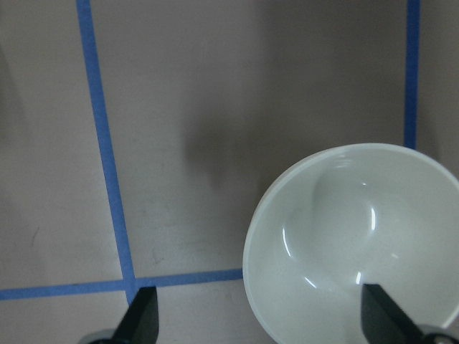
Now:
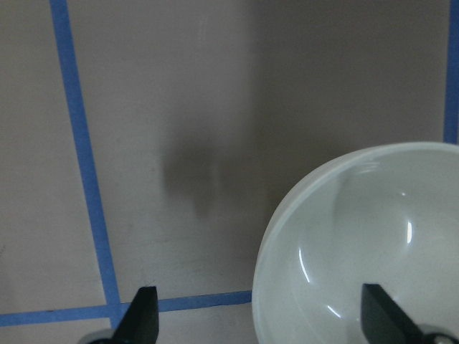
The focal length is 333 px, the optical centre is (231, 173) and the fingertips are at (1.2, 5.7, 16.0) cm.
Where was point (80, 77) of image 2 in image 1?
[104, 89]
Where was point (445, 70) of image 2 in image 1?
[406, 83]
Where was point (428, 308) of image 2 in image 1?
[392, 282]
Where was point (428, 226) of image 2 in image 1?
[391, 214]
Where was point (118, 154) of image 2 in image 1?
[134, 151]
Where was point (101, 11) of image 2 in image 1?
[122, 34]
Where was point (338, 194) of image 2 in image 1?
[316, 185]
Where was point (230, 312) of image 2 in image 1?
[227, 287]
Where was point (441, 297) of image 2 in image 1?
[403, 274]
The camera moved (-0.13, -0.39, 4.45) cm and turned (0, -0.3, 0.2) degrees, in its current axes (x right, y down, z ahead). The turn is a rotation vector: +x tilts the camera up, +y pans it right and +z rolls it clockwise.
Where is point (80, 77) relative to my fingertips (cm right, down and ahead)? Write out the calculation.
In image 1: (104, 89)
Lens distortion: small
With the camera's turn undone = (104, 89) rotated by (0, 0.3, -0.2) degrees = (106, 90)
Disparity in x = 106 − 80 = 26 px
Pixels from centre = 106 − 231 = -125 px
Depth = (focal length × move right − pixels from centre × move ahead) / disparity = (333 × (-0.13) − (-125) × 4.45) / 26 = (-43.29 − (-556.25)) / 26 = 512.96 / 26 = 19.7 cm
Right of the camera = (x − centre x) × depth / focal length = (80 − 231) × 19.7 / 333 = -8.9 cm
Down from the camera = (y − centre y) × depth / focal length = (77 − 173) × 19.7 / 333 = -5.7 cm
From the fingertips = (right, down, depth) − fingertips = (-8.9, -5.7, 19.7) − (1.2, 5.7, 16.0) = (-10.1, -11.4, 3.7) cm
Between the fingers? no
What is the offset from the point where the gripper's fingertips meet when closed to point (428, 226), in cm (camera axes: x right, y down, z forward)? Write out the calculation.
In image 1: (391, 214)
Lens distortion: small
With the camera's turn undone = (391, 214) rotated by (0, 0.3, -0.2) degrees = (393, 214)
Disparity in x = 393 − 428 = -35 px
Pixels from centre = 393 − 231 = 162 px
Depth = (focal length × move right − pixels from centre × move ahead) / disparity = (333 × (-0.13) − 162 × 4.45) / (-35) = (-43.29 − 720.9) / (-35) = -764.19 / (-35) = 21.8 cm
Right of the camera = (x − centre x) × depth / focal length = (428 − 231) × 21.8 / 333 = 12.9 cm
Down from the camera = (y − centre y) × depth / focal length = (226 − 173) × 21.8 / 333 = 3.5 cm
From the fingertips = (right, down, depth) − fingertips = (12.9, 3.5, 21.8) − (1.2, 5.7, 16.0) = (11.7, -2.2, 5.8) cm
Between the fingers? no
